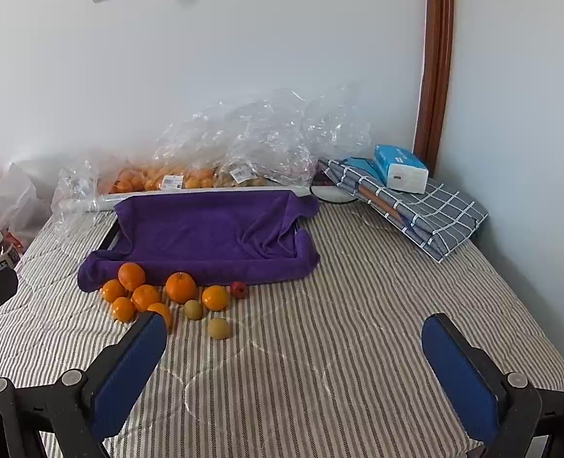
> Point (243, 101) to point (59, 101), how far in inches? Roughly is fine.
around 20 inches
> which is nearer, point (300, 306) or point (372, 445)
point (372, 445)
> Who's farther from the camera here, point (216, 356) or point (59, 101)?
point (59, 101)
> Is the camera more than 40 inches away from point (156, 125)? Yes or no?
no
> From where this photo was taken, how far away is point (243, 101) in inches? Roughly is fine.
around 26 inches
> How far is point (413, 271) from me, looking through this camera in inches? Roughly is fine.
around 17 inches
